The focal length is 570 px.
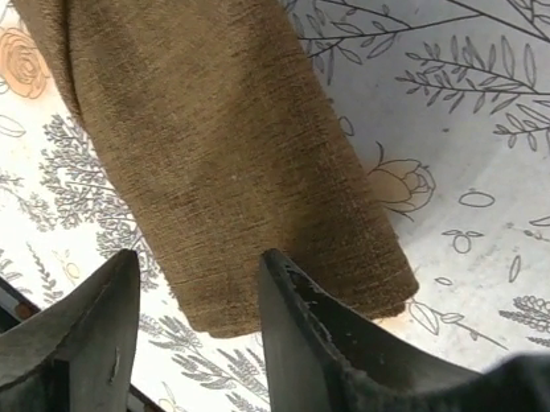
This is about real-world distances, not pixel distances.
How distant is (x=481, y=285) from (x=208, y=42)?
4.00 inches

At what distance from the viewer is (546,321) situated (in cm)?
16.6

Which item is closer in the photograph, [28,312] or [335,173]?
[335,173]

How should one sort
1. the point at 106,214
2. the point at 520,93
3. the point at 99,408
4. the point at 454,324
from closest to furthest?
1. the point at 99,408
2. the point at 520,93
3. the point at 454,324
4. the point at 106,214

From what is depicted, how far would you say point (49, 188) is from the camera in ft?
0.748

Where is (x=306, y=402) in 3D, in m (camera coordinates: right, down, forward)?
(0.004, 0.028, 0.083)

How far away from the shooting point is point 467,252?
16.7 centimetres

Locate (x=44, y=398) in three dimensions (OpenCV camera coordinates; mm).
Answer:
(-26, 21, 61)

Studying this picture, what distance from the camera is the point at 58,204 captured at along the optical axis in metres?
0.229

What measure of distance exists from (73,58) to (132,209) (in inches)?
2.03

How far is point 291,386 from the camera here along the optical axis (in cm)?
9.6

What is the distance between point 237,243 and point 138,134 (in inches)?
1.77

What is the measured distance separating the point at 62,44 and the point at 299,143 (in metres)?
0.082

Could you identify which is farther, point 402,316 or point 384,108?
point 402,316

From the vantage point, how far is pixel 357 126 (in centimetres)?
16.5

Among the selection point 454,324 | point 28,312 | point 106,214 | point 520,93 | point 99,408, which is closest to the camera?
point 99,408

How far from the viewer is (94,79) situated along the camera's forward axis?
0.171 meters

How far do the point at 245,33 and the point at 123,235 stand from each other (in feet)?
0.349

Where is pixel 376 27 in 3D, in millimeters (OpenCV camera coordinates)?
(26, -47, 151)

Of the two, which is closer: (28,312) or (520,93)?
(520,93)

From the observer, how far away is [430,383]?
6.9 cm

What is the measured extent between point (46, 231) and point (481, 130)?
0.177 metres

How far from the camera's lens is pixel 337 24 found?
0.508 ft
